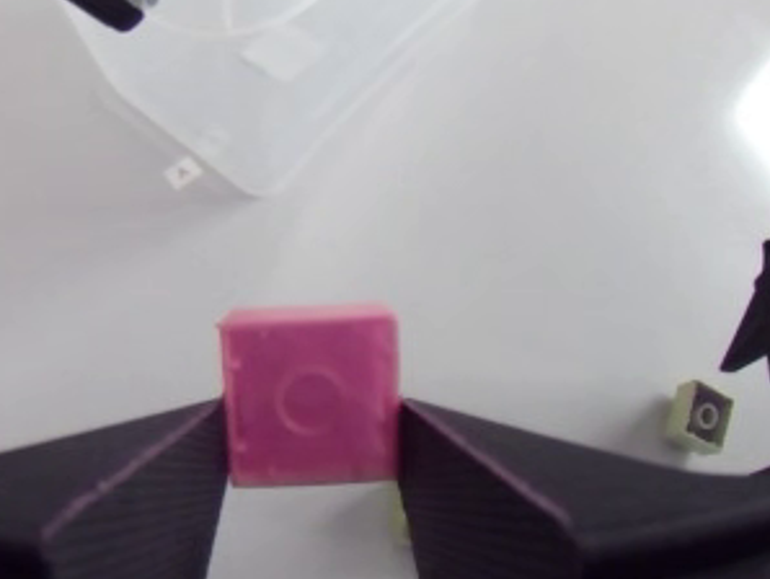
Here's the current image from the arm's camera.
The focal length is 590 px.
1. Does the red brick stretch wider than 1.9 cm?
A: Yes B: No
A
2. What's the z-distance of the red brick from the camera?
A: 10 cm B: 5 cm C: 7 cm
A
